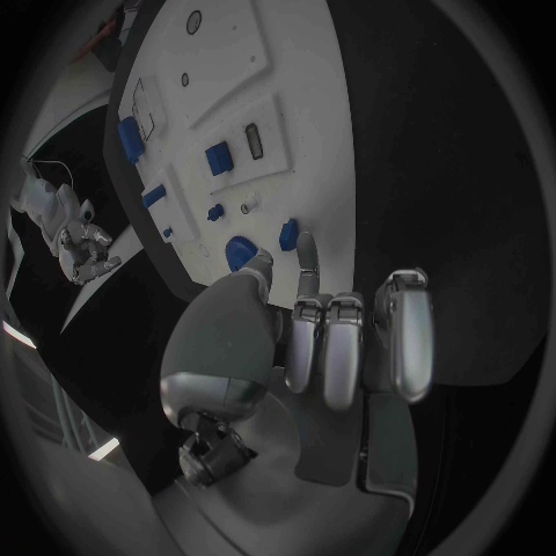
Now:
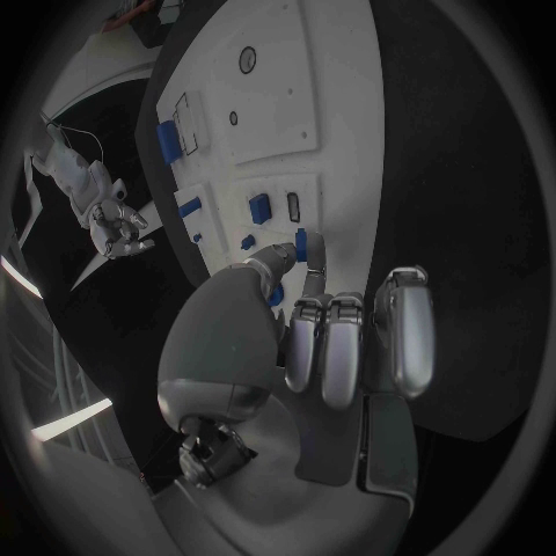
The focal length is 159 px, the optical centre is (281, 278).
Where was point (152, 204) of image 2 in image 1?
[130, 228]
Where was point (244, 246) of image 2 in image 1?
[212, 216]
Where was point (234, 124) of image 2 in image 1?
[186, 85]
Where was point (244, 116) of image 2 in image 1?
[195, 73]
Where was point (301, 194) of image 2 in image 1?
[259, 120]
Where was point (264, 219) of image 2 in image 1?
[225, 169]
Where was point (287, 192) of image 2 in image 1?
[245, 127]
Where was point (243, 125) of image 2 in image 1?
[194, 81]
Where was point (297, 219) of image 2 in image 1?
[260, 154]
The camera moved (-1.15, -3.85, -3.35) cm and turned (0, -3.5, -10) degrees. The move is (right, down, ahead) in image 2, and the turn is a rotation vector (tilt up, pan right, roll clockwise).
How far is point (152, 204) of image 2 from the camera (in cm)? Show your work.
Match in image 1: (130, 228)
Lens distortion: too large to triangulate
Depth ≈ 122.2 cm
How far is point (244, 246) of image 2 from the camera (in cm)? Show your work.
Match in image 1: (212, 216)
Lens distortion: too large to triangulate
Depth ≈ 21.9 cm
